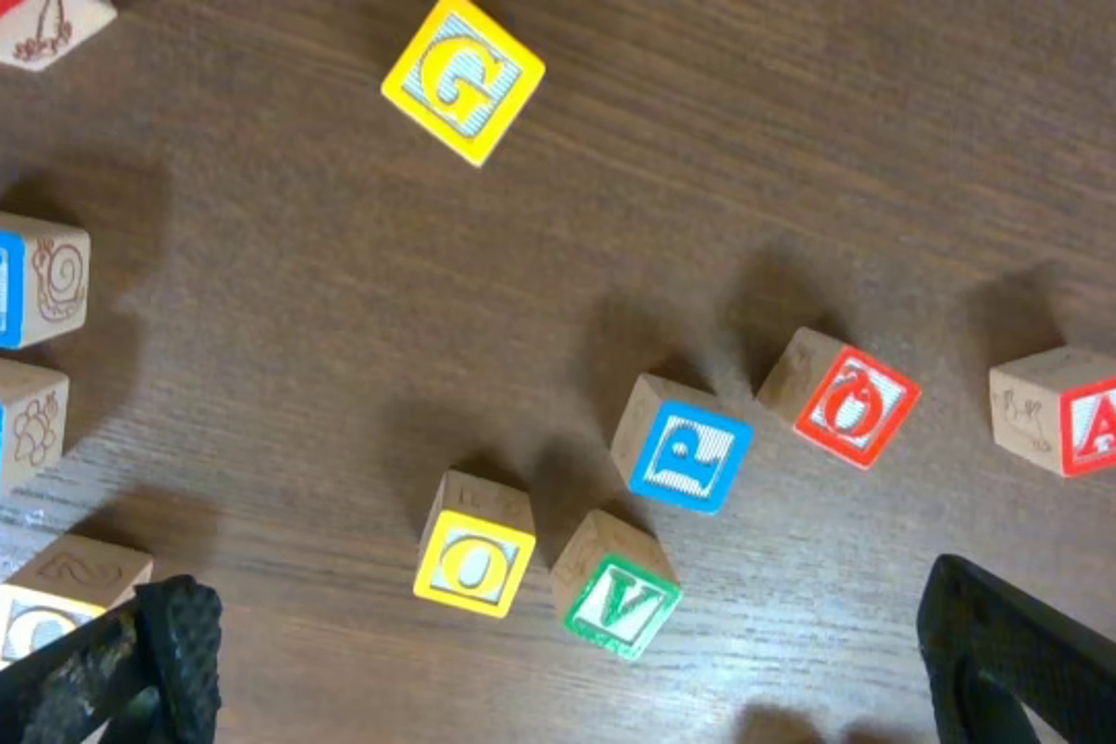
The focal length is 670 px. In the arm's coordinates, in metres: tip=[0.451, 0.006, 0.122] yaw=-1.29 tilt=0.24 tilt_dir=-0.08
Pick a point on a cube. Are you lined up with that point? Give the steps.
Cube: at (461, 81)
Spot straight below the gripper: (511, 386)
Gap right in the image ≈ -0.013 m
Gap up in the image ≈ 0.087 m
Image right, in the arm's axes = (cos(yaw), sin(yaw)) = (cos(-1.29), sin(-1.29)) = (0.277, -0.961)
Image up, in the arm's axes = (-sin(yaw), cos(yaw)) = (0.961, 0.277)
Move = gap right * image right + gap up * image up = -0.013 * (0.277, -0.961) + 0.087 * (0.961, 0.277) = (0.080, 0.037) m
Goal = tip + move = (0.451, 0.006) + (0.080, 0.037) = (0.531, 0.043) m
Distance to move = sqrt(0.080^2 + 0.037^2) = 0.088 m
Lined up (within 0.02 m)? 0.088 >= 0.02, so no
